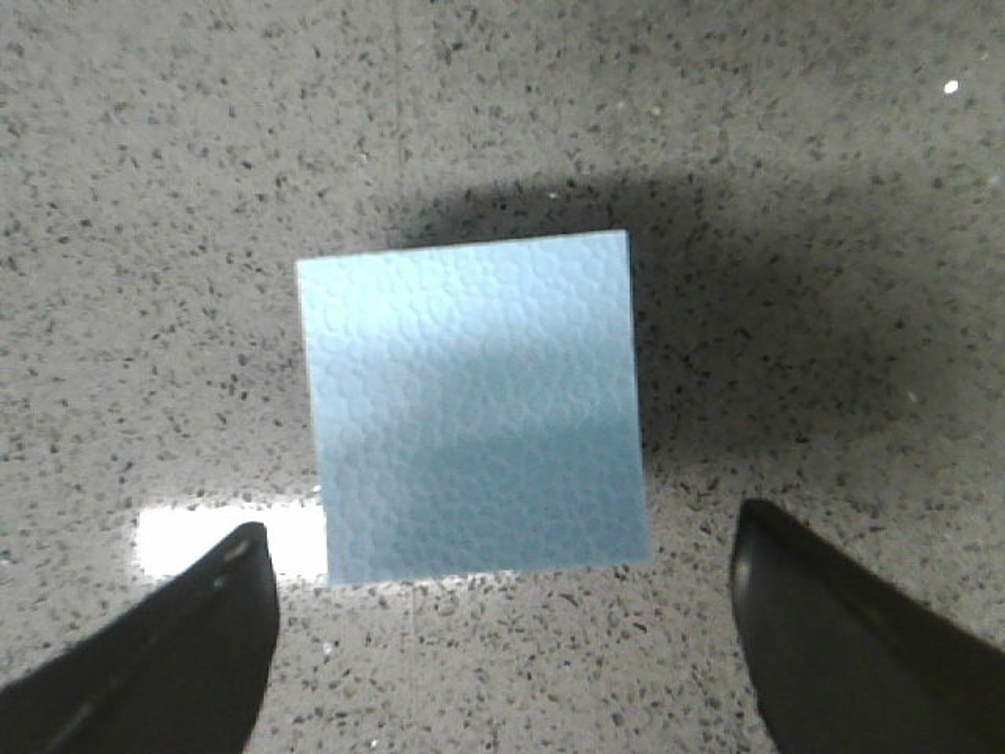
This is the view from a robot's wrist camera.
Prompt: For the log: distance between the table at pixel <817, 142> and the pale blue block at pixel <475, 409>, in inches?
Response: 4.6

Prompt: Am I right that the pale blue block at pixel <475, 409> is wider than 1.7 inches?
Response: Yes.

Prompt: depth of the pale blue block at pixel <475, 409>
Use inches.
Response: 5.6

